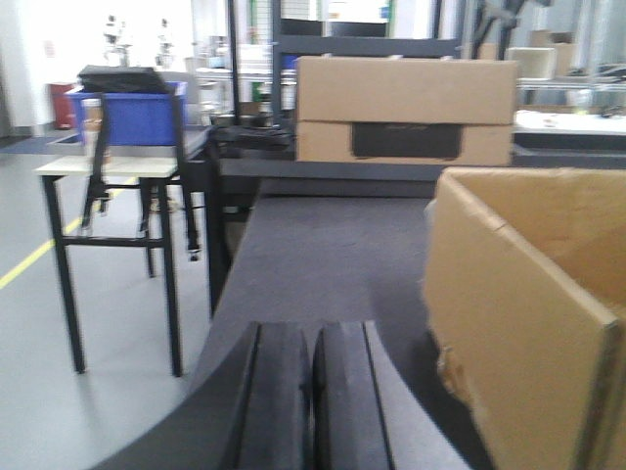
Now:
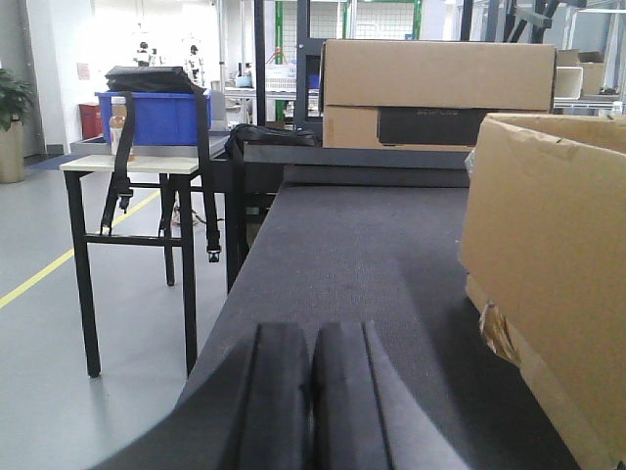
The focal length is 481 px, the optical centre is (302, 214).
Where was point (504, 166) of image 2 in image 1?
[458, 231]
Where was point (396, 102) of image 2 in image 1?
[368, 117]
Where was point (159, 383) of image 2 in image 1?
[144, 377]
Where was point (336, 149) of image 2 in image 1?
[311, 162]
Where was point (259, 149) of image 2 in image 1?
[236, 163]
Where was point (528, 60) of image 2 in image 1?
[492, 77]
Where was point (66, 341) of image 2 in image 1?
[48, 337]
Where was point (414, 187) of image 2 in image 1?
[386, 197]
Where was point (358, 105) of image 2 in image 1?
[332, 120]
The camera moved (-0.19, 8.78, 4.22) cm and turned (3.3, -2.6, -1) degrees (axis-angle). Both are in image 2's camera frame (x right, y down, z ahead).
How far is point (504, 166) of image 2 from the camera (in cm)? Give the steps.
Same point in image 1: (458, 231)
Lens distortion: small
Corrected for the turn = (458, 231) rotated by (-3.3, 2.6, 1) degrees = (483, 262)
Shift in y = 262 - 166 = 96 px
Pixels from centre = 262 - 214 = 48 px
Depth = (focal length * move down - pixels from centre * move ahead) / shift = (481 * 8.78 - 48 * 4.22) / 96 = (4223.18 - 202.56) / 96 = 4020.62 / 96 = 41.9 cm
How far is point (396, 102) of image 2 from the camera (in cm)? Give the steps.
Same point in image 1: (368, 117)
Lens distortion: small
Corrected for the turn = (368, 117) rotated by (-3.3, 2.6, 1) degrees = (391, 146)
Shift in y = 146 - 102 = 44 px
Pixels from centre = 146 - 214 = -68 px
Depth = (focal length * move down - pixels from centre * move ahead) / shift = (481 * 8.78 - (-68) * 4.22) / 44 = (4223.18 - (-286.96)) / 44 = 4510.14 / 44 = 102.5 cm
